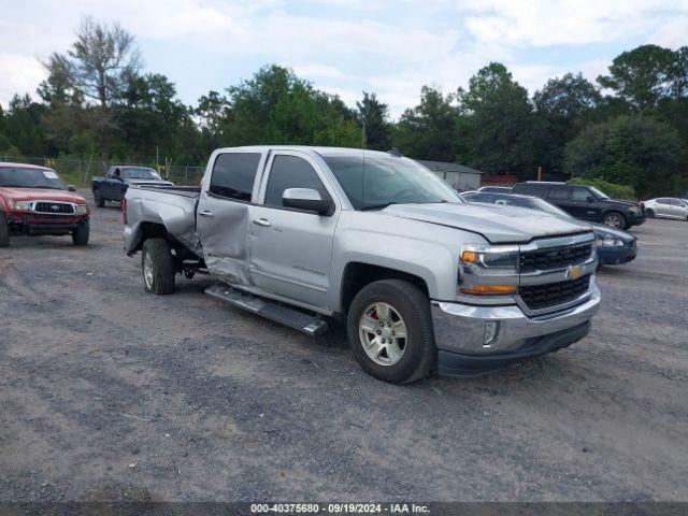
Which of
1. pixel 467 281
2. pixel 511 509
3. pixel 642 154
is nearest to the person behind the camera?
pixel 511 509

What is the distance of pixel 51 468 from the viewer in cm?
310

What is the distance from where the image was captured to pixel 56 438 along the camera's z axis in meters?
3.43

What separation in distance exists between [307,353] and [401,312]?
4.54 feet

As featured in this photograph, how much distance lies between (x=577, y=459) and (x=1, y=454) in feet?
11.3

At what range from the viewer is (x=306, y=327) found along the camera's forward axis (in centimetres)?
475

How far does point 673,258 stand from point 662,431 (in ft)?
37.8

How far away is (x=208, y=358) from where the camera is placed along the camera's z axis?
16.0 ft

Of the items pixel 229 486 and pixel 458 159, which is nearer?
pixel 229 486

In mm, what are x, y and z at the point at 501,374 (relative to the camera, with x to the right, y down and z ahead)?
(1336, 990, 4645)

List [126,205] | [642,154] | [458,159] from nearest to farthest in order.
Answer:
[126,205]
[642,154]
[458,159]

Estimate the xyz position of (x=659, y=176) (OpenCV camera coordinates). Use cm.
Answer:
(2759, -710, 4788)

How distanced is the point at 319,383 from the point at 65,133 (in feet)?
168

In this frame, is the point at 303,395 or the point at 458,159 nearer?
the point at 303,395

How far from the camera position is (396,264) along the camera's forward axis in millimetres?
4082

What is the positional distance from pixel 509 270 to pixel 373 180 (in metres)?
1.70

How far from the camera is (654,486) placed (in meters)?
3.07

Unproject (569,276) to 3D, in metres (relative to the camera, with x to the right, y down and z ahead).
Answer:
(1.71, 0.14, 4.16)

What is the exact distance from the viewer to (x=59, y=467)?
3111 millimetres

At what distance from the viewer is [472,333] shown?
373 centimetres

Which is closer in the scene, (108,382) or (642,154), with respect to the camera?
(108,382)

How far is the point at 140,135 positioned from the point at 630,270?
4834cm

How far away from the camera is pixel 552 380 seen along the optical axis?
4562 mm
